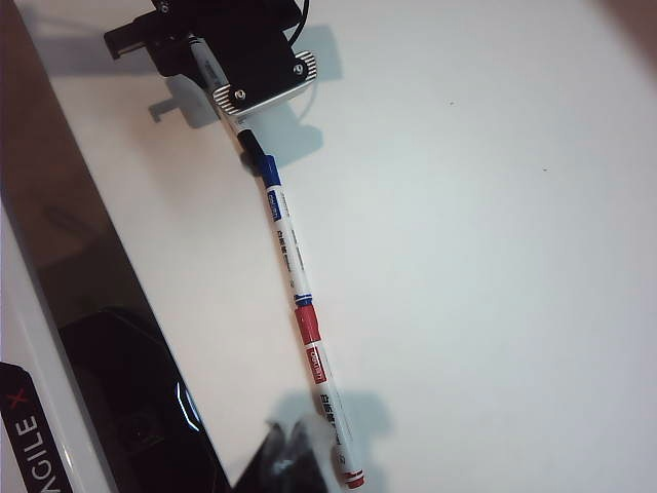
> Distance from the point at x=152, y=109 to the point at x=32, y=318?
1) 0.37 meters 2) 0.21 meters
2)
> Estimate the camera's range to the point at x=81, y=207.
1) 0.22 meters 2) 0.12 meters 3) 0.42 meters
3)
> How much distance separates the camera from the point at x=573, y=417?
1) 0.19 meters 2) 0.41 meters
2)
